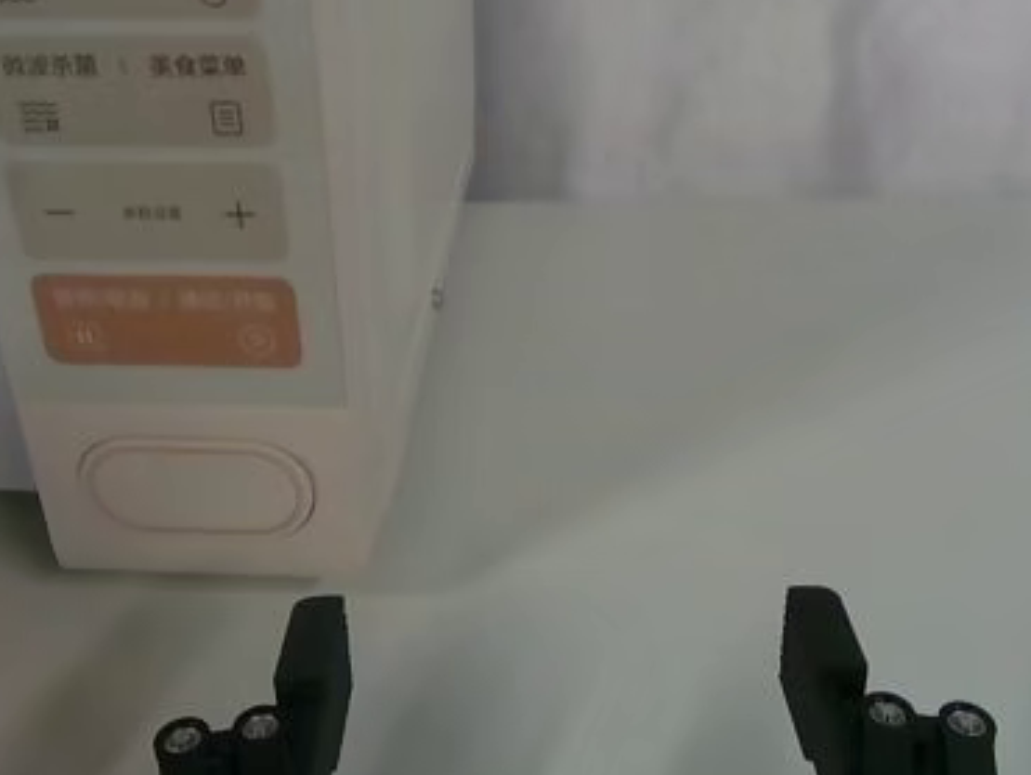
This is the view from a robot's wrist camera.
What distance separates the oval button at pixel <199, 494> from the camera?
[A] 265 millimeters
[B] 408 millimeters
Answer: [A]
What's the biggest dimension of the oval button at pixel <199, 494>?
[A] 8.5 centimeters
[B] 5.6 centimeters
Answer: [B]
